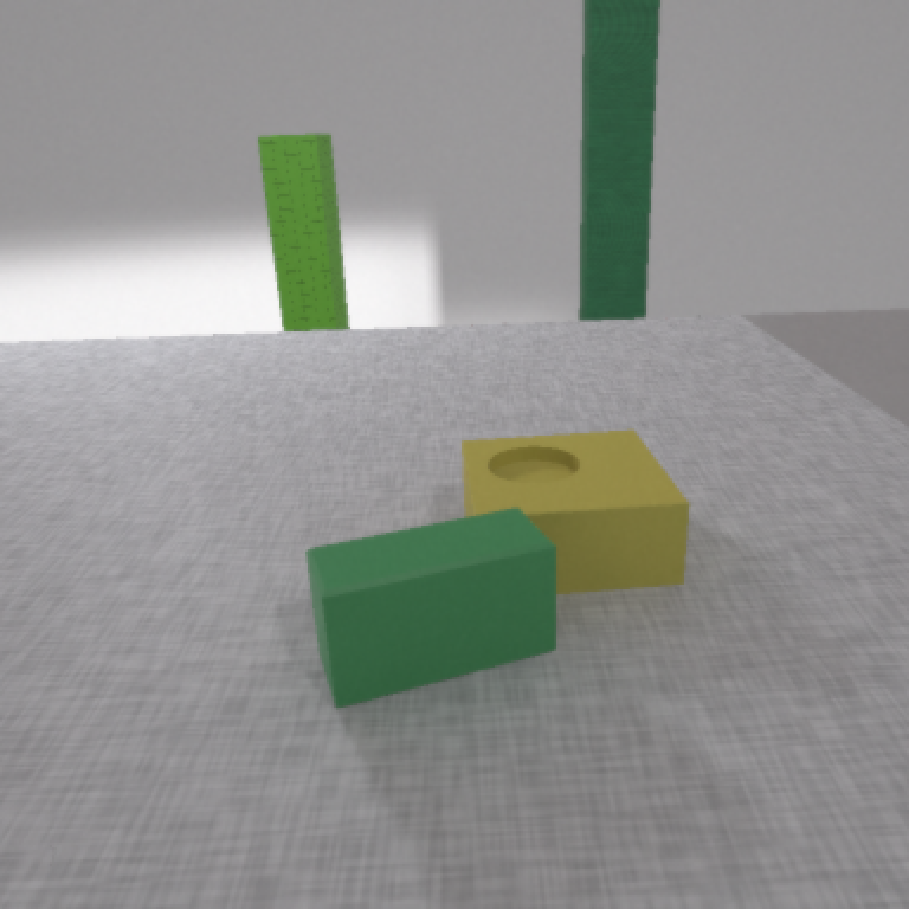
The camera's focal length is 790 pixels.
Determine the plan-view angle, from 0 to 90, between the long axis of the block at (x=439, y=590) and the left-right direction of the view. 19 degrees
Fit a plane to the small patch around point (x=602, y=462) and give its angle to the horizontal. 0 degrees
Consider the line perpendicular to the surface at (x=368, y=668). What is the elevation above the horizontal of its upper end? 0 degrees
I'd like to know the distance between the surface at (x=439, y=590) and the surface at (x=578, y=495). 7.4 centimeters
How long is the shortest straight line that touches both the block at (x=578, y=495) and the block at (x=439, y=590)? 0.7 centimeters
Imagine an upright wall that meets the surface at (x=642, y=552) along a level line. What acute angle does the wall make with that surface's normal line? 90 degrees
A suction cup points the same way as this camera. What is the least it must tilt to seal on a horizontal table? 68 degrees
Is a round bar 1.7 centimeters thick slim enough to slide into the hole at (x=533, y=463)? yes
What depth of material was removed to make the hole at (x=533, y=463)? 0.6 centimeters
